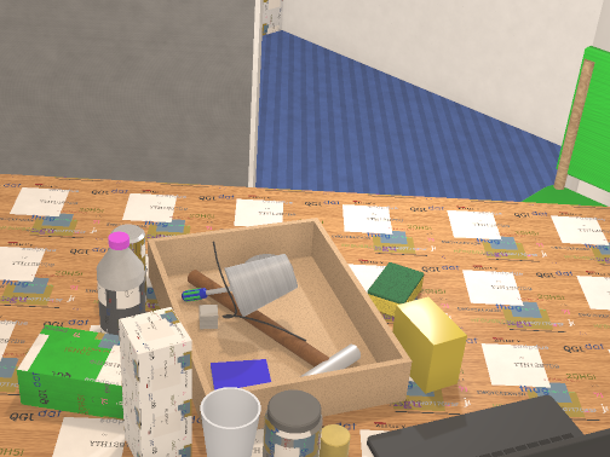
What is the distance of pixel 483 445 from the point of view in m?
1.297

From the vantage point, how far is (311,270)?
1.646 metres

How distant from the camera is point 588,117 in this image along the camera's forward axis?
2382 millimetres

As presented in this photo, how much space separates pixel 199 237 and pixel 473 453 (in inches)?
23.10

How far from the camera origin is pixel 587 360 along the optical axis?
4.882ft

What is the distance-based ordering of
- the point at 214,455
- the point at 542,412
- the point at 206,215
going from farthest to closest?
the point at 206,215 > the point at 542,412 > the point at 214,455

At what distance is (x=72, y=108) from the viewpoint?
2.495m

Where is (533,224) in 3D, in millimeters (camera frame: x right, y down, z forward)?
(443, -8, 1834)

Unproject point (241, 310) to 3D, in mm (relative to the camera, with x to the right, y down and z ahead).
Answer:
(-96, 123, 1415)

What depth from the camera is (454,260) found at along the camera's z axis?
5.600ft

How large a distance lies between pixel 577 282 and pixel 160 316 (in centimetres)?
82.8

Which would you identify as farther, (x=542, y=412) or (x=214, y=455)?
(x=542, y=412)

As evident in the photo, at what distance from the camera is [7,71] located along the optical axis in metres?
2.439

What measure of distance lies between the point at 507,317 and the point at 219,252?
49.8 centimetres

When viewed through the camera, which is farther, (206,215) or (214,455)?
(206,215)

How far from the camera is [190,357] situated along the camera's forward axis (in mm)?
1160

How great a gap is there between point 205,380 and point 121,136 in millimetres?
1386

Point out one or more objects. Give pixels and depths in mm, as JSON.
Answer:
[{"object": "bottle", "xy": [119, 284], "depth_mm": 1378}, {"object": "jar", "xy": [292, 433], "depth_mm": 1195}, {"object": "cup", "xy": [226, 441], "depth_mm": 1179}]
